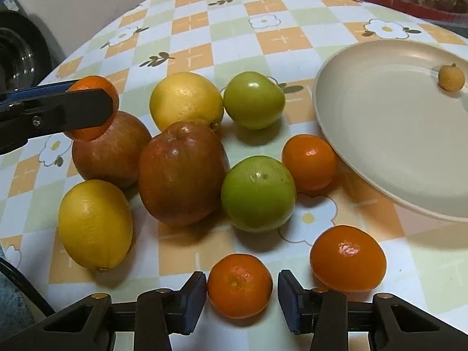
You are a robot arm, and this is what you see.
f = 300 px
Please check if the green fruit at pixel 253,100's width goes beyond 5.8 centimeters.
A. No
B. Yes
A.
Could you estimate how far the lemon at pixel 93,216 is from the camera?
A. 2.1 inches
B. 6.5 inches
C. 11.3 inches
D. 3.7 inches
B.
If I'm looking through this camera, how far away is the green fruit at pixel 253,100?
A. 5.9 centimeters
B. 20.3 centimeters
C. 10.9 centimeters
B.
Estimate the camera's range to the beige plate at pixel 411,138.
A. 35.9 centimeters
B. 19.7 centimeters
B.
